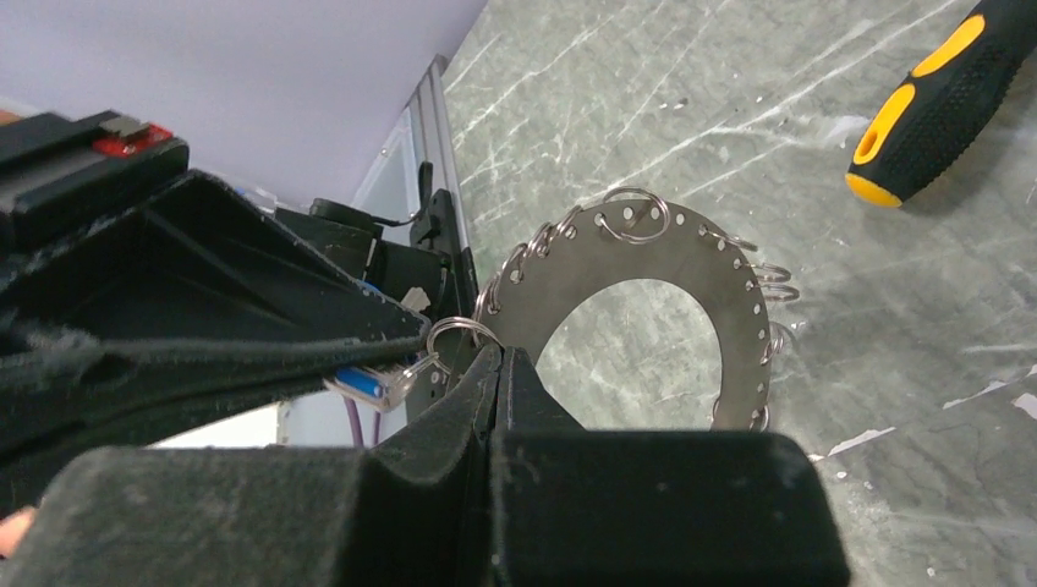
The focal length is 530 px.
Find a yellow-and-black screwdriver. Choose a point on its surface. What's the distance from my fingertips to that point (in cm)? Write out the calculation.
Where the fingertips would meet: pixel (507, 357), depth: about 14.9 cm
Yellow-and-black screwdriver: pixel (938, 110), depth: about 16.8 cm
Ahead = object depth - fingertip depth = 16.8 - 14.9 = 1.9 cm
Right of the fingertips: about 13.8 cm
Down from the fingertips: about -7.7 cm
Total distance = sqrt(ahead^2 + right^2 + down^2) = sqrt(1.9^2 + 13.8^2 + (-7.7)^2) = 15.9 cm
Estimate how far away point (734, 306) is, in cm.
19.9
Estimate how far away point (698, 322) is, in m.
0.26
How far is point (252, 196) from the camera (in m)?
0.68
